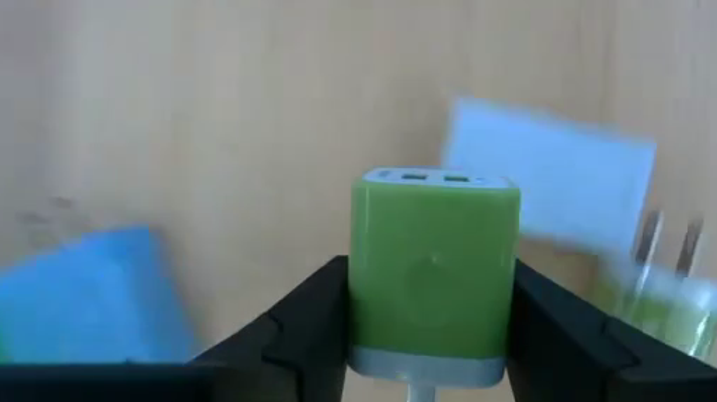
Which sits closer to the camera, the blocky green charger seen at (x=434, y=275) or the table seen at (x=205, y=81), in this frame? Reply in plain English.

The blocky green charger, I think.

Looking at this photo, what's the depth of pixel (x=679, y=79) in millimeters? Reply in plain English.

Looks like 148 mm.

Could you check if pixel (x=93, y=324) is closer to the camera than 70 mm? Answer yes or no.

No

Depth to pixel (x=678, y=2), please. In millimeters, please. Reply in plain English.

Estimated at 148 mm.

